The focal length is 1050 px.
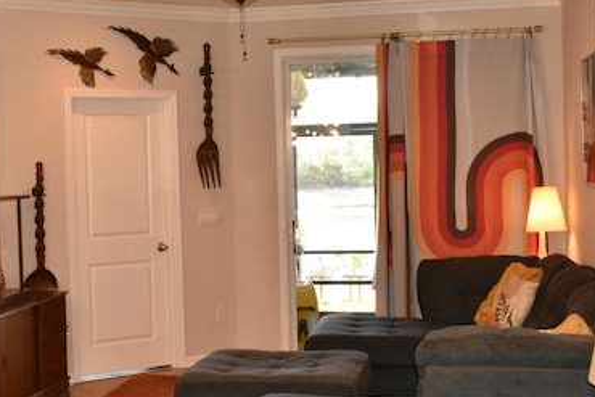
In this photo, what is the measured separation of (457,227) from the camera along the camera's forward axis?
7.44m

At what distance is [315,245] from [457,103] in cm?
145

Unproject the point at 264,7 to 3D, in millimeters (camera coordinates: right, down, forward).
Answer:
(-238, -1368, 7565)

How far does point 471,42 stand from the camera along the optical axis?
24.5 ft

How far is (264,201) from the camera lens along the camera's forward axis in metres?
7.78

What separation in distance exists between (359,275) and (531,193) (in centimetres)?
138

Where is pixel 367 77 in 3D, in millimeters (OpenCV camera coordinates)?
(510, -885, 7819)

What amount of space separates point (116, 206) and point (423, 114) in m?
2.25

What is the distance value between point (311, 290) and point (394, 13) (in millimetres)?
2095

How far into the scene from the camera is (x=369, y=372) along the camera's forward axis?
17.6 ft

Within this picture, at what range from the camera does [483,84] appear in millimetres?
7467

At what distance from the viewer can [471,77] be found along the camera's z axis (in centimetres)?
748

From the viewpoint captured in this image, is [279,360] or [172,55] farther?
[172,55]

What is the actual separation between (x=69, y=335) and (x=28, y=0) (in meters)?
2.26

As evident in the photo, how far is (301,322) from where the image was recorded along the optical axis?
7880mm

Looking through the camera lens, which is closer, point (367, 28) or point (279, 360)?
point (279, 360)

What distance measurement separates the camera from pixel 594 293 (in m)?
4.44

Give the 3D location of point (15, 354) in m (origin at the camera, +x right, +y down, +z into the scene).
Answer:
(-1.58, 0.88, 5.78)

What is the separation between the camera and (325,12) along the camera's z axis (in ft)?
24.9

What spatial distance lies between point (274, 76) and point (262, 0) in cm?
61

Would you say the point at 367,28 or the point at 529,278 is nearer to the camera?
the point at 529,278
